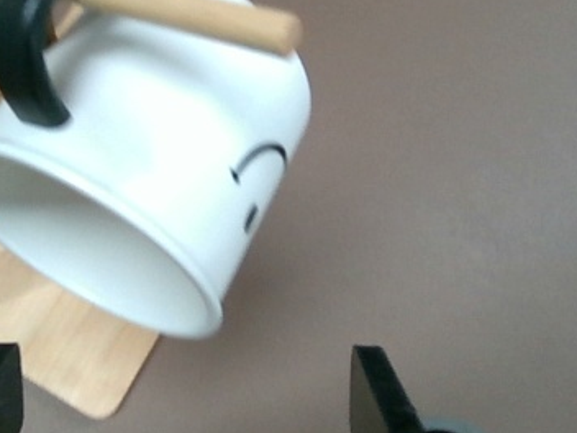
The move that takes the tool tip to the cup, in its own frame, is 1.3 centimetres left, 6.0 centimetres up and 0.6 centimetres forward.
